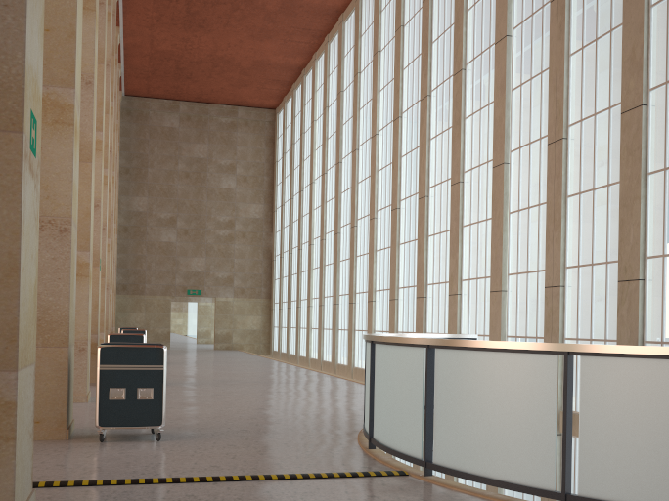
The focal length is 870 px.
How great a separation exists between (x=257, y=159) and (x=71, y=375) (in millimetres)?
49049

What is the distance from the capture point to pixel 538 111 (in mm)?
22060

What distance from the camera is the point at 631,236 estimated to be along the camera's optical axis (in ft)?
56.5

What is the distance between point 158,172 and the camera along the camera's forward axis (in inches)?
2423

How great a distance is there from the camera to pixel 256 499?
9289 millimetres

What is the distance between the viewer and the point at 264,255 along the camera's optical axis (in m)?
62.7

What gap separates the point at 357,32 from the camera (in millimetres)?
40596

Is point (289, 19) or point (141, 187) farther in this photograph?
point (141, 187)

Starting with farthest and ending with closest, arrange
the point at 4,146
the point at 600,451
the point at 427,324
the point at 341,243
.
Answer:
the point at 341,243, the point at 427,324, the point at 600,451, the point at 4,146

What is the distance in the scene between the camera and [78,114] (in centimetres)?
1541

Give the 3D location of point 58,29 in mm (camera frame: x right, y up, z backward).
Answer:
(-4353, 3476, -14414)

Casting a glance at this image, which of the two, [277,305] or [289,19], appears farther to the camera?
[277,305]

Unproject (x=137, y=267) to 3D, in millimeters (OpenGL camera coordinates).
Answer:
(-13463, -1201, -60669)

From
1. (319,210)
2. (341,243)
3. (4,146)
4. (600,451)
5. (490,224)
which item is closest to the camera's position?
(4,146)

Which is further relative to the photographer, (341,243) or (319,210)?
(319,210)

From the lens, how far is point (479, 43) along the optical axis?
2622 cm

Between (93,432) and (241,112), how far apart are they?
49805 mm

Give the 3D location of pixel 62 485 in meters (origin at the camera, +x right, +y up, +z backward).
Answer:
(-3.09, -2.69, -9.93)

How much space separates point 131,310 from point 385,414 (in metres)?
50.4

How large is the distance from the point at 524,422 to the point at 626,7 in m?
11.9

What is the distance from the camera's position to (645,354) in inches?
319

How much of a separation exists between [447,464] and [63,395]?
6.76 m

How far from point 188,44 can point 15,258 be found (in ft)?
144
